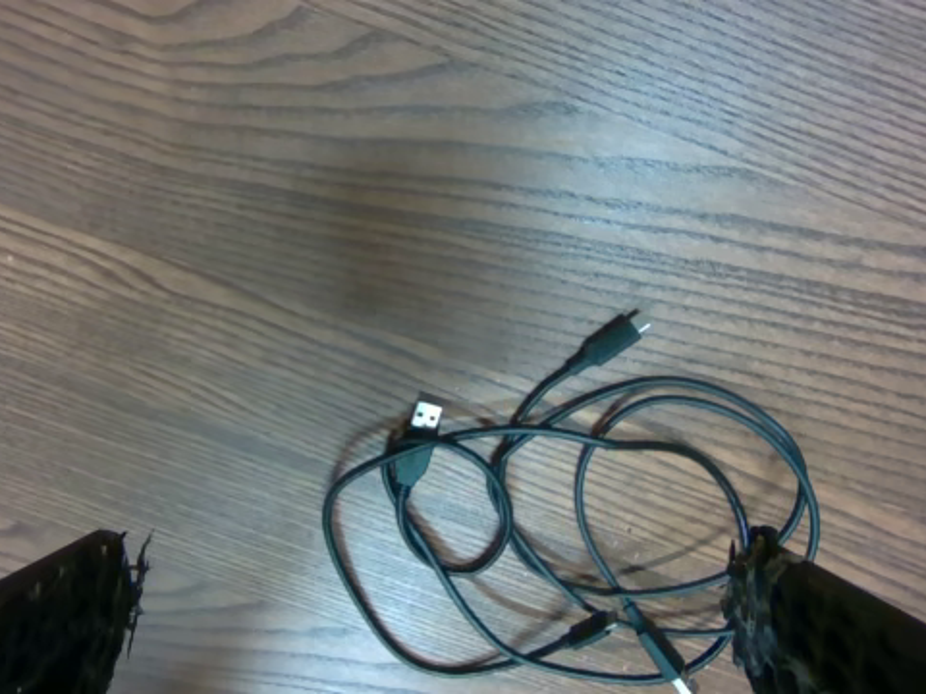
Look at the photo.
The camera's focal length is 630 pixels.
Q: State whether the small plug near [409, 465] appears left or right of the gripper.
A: left
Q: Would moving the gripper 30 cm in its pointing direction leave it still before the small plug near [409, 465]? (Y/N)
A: N
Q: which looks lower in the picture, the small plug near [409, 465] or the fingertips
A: the fingertips
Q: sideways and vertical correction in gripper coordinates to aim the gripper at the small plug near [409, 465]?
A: left 1.4 cm, then down 10.9 cm
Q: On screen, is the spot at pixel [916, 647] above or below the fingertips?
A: below
